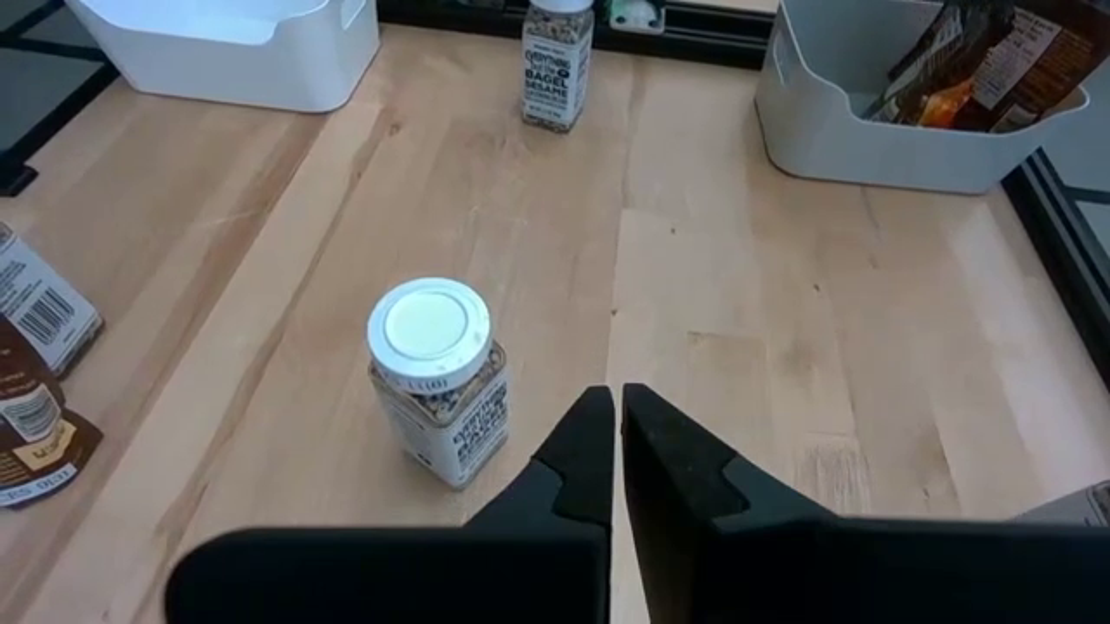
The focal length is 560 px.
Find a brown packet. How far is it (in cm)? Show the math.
Pixel: (927, 94)
Edges: (915, 45), (973, 80)
Apparent size = √((973 − 915)² + (80 − 45)²) = 68 px
Real size ≈ 4.7 cm
Depth = focal length × real size / apparent size = 560 × 4.7 / 68 = 38.7 cm
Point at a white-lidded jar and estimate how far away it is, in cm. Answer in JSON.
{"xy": [437, 354], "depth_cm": 19.7}
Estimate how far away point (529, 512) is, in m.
0.06
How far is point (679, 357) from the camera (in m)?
0.33
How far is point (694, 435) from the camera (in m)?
0.08
